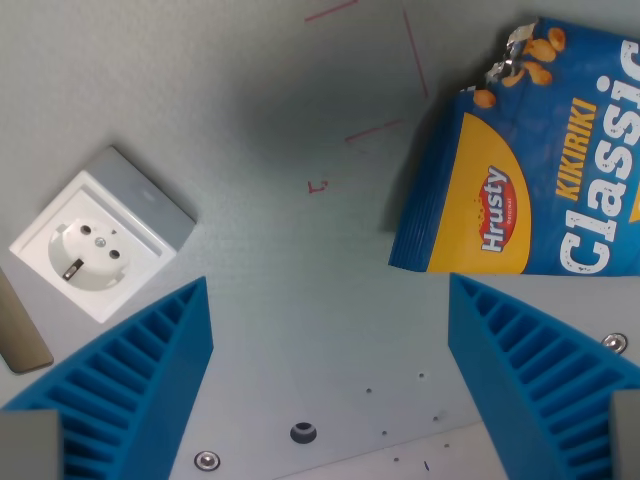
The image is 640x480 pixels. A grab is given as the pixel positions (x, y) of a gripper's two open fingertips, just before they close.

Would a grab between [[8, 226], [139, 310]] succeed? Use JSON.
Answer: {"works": true}

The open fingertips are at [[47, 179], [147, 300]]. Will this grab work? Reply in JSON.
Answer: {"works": true}

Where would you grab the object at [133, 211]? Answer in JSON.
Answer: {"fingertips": [[34, 182], [168, 288]]}

